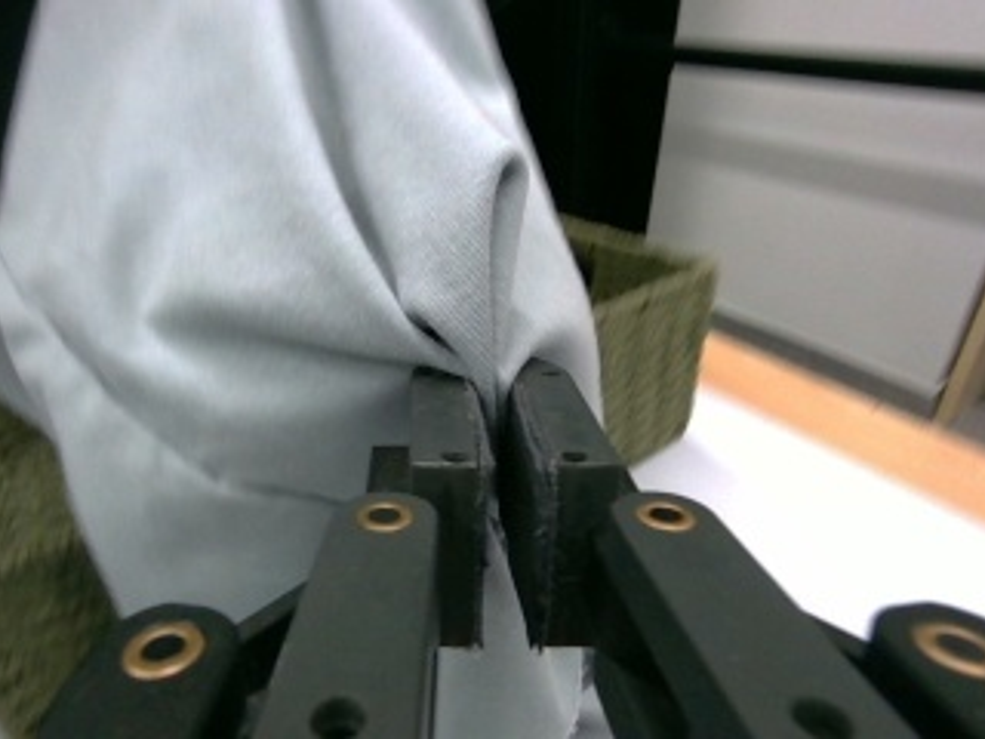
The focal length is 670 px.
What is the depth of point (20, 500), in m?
0.400
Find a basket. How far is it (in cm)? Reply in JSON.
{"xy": [654, 371], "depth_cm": 37.1}
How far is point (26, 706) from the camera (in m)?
0.239
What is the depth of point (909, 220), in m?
1.241
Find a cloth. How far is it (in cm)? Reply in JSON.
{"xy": [266, 235], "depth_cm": 10.0}
